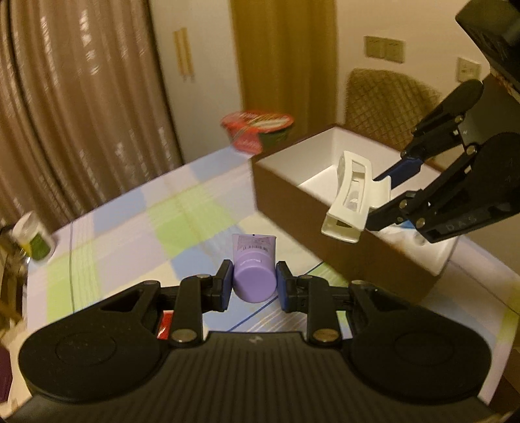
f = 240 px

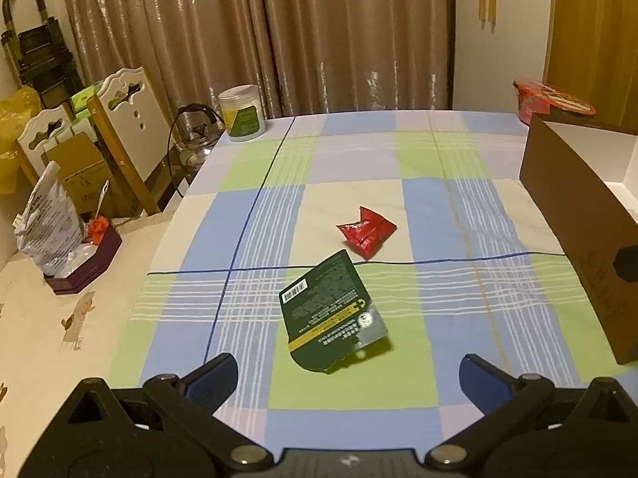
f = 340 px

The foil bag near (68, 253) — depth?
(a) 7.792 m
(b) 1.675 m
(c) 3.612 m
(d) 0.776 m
d

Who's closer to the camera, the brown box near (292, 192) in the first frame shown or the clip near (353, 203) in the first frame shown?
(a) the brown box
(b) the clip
b

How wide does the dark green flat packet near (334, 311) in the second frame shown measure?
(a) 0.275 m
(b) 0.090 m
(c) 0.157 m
b

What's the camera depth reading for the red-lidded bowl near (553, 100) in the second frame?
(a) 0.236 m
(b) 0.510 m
b

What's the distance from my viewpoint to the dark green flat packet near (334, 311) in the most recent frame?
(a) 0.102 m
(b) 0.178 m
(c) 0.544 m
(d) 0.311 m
d

